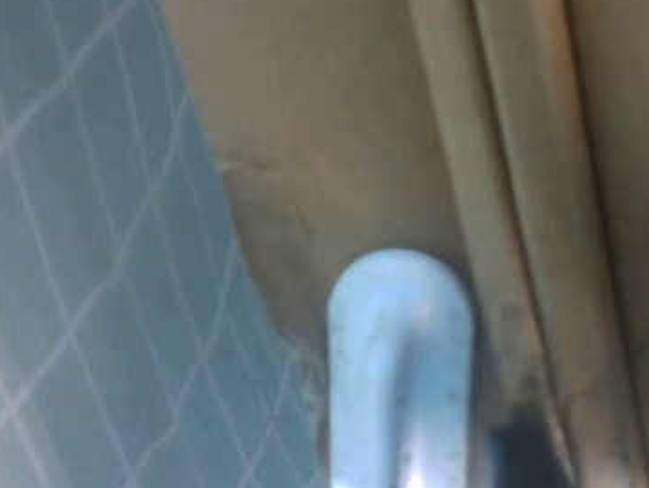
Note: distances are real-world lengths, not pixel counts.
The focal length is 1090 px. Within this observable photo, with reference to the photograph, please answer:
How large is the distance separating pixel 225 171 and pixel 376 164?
0.056 feet

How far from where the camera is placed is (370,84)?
0.358 ft

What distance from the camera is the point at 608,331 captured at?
0.11 metres

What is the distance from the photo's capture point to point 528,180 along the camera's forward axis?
0.11 m

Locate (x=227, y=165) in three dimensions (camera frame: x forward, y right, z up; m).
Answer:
(0.119, -0.010, 0.008)

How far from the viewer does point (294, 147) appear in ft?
0.38

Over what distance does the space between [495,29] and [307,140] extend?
0.02m

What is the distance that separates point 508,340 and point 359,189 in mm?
22

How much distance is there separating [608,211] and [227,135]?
40 mm

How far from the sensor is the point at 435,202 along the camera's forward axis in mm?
113

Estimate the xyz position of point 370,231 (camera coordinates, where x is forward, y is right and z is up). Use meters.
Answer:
(0.117, 0.005, 0.001)

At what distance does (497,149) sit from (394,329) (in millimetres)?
22

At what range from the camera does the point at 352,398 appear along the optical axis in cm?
12.1

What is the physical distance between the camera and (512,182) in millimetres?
108

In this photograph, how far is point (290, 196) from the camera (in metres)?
0.12

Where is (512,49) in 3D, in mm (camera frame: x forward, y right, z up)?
(102, 17, 18)

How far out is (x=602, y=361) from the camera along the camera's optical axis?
115 mm

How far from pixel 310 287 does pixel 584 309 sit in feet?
0.10
